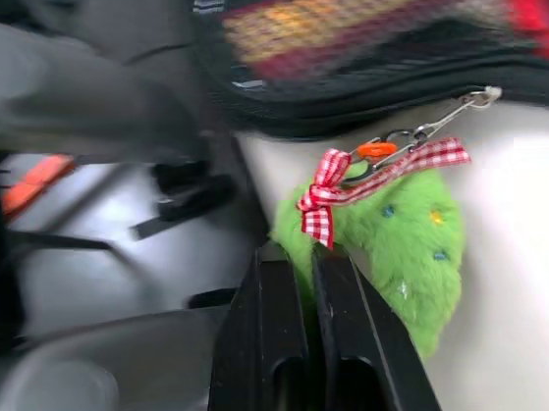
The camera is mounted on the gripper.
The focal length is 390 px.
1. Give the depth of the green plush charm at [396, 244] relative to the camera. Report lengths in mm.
Roughly 102 millimeters from the viewpoint.
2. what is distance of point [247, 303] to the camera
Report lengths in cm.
Its depth is about 7.0 centimeters.
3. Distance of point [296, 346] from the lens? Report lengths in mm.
Close to 62 millimeters.
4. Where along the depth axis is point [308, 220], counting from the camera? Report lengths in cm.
9.6 centimeters.
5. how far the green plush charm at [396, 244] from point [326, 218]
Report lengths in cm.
It comes to 2.1 centimeters.
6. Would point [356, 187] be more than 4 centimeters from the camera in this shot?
Yes.
